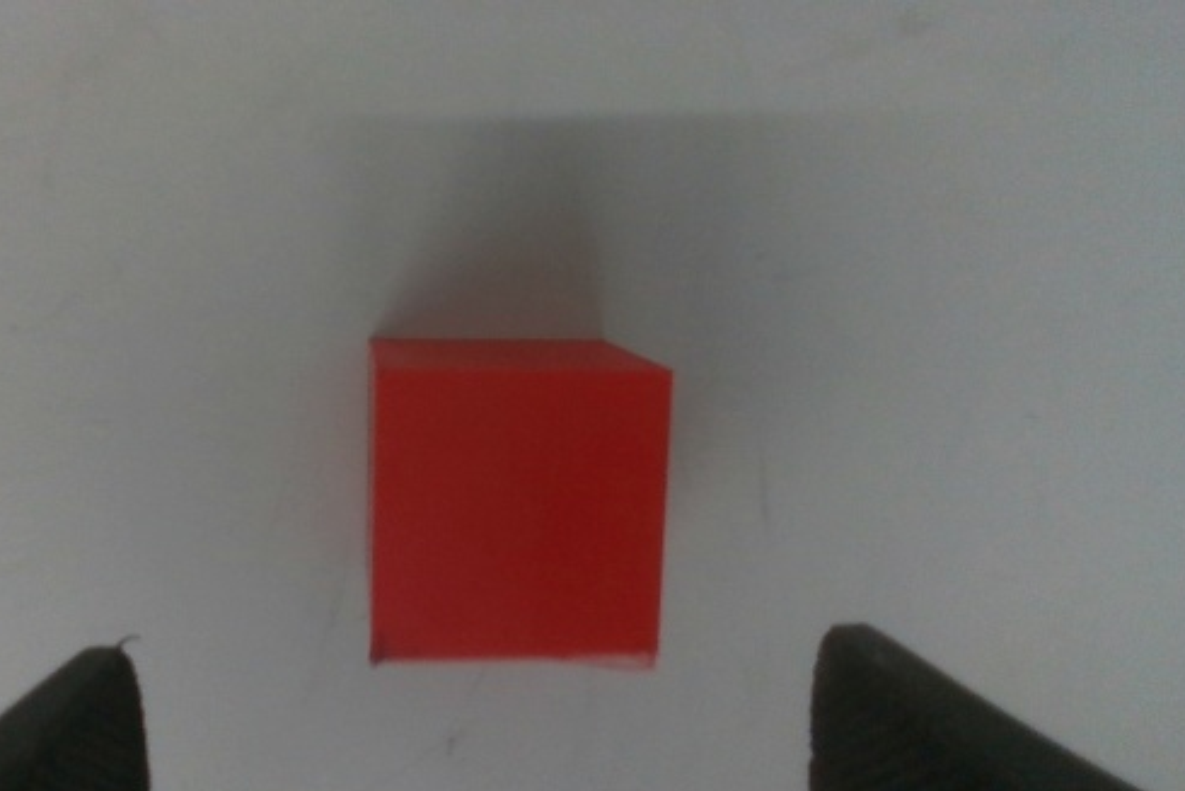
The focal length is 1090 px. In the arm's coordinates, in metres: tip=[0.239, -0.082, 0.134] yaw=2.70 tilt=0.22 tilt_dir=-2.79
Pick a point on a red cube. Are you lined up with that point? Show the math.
Red cube: pixel (516, 497)
Spot straight below the gripper: (415, 567)
Offset right in the image ≈ 0.016 m
Offset up in the image ≈ 0.010 m
Image right, in the arm's axes = (cos(yaw), sin(yaw)) = (cos(2.70), sin(2.70)) = (-0.904, 0.427)
Image up, in the arm's axes = (-sin(yaw), cos(yaw)) = (-0.427, -0.904)
Move = offset right × image right + offset up × image up = 0.016 × (-0.904, 0.427) + 0.010 × (-0.427, -0.904) = (-0.019, -0.002) m
Goal = tip + move = (0.239, -0.082) + (-0.019, -0.002) = (0.220, -0.084) m
Length of the move = √((-0.019)² + (-0.002)²) = 0.019 m
Lined up (within 0.02 m)? 0.019 < 0.02, so yes
